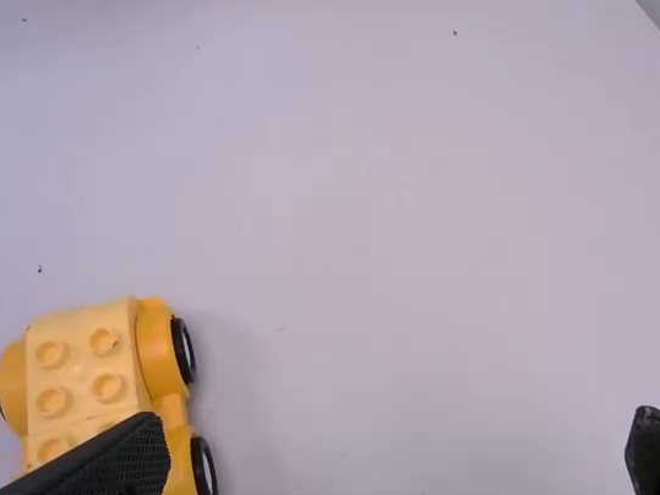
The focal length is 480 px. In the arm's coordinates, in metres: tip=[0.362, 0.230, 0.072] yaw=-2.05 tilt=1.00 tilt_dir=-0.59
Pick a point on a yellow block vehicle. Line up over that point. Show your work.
Yellow block vehicle: at (87, 368)
Going straight down, the gripper lands at: (347, 490)
Gap right in the image ≈ -0.092 m
Gap up in the image ≈ 0.032 m
Image right, in the arm's axes = (cos(yaw), sin(yaw)) = (cos(-2.05), sin(-2.05)) = (-0.461, -0.887)
Image up, in the arm's axes = (-sin(yaw), cos(yaw)) = (0.887, -0.461)
Move = gap right * image right + gap up * image up = -0.092 * (-0.461, -0.887) + 0.032 * (0.887, -0.461) = (0.071, 0.067) m
New position = tip + move = (0.362, 0.230) + (0.071, 0.067) = (0.433, 0.297) m
Distance to move = sqrt(0.071^2 + 0.067^2) = 0.098 m
Lined up already (within 0.02 m)? 0.098 >= 0.02, so no
